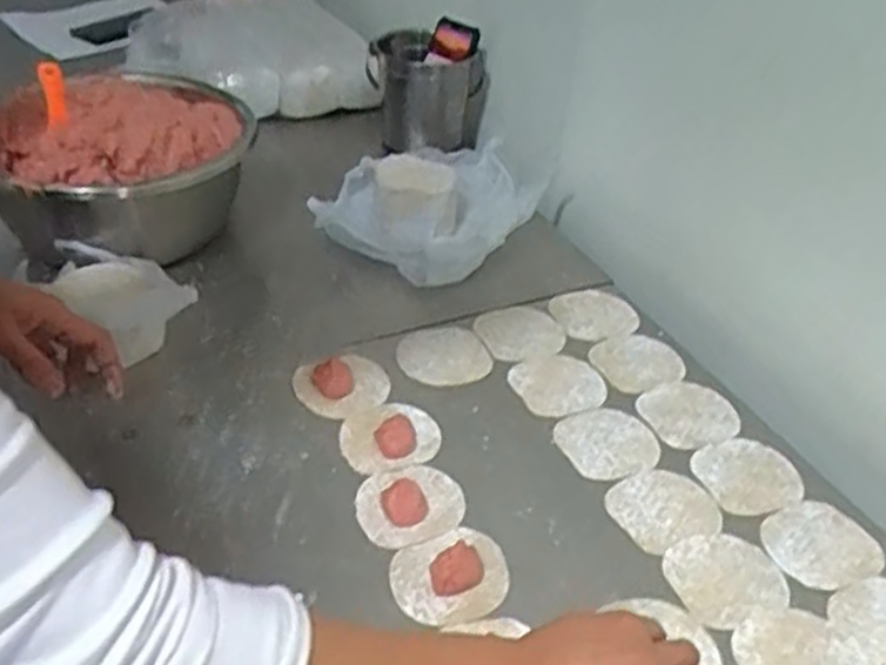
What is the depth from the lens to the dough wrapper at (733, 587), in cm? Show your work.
Edge pixels: (666, 580), (786, 580)
Actual size across the view ~ 8.8 cm
Size in pixels = 786 - 666 = 120 px
Focal length ~ 900 px
Depth = focal length * actual size / size in pixels = 900 * 8.8 / 120 = 66.0 cm
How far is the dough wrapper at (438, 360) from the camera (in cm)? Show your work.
Edge pixels: (398, 363), (488, 351)
Actual size across the view ~ 8.6 cm
Size in pixels = sqrt((488 - 398)**2 + (363 - 351)**2) = 91 px
Depth = focal length * actual size / size in pixels = 900 * 8.6 / 91 = 85.1 cm
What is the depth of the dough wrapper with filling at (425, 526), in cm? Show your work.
Edge pixels: (354, 507), (466, 507)
Actual size across the view ~ 8.6 cm
Size in pixels = 466 - 354 = 112 px
Depth = focal length * actual size / size in pixels = 900 * 8.6 / 112 = 69.1 cm
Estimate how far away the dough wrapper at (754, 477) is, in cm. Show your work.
Edge pixels: (695, 477), (801, 477)
Actual size across the view ~ 8.8 cm
Size in pixels = 801 - 695 = 106 px
Depth = focal length * actual size / size in pixels = 900 * 8.8 / 106 = 74.7 cm
